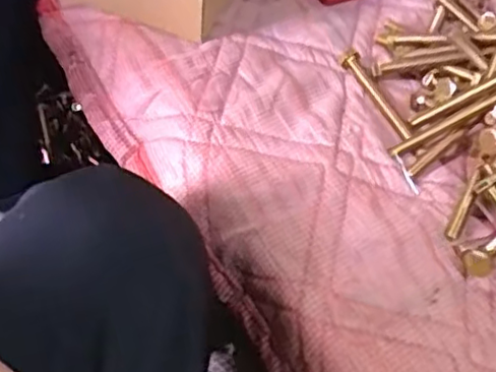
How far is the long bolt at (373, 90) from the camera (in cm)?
51.5
